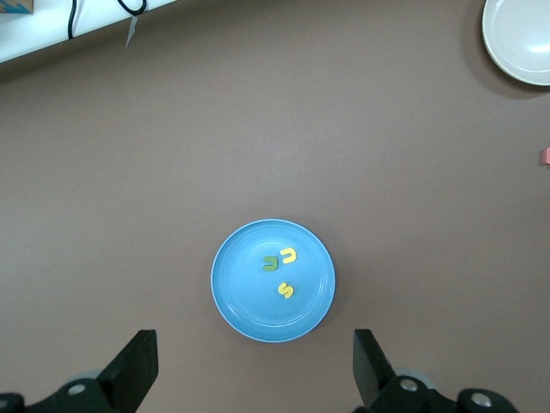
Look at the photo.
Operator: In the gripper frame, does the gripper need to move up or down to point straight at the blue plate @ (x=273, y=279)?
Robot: Down.
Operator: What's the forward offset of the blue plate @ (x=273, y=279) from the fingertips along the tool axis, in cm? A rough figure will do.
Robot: Roughly 38 centimeters.
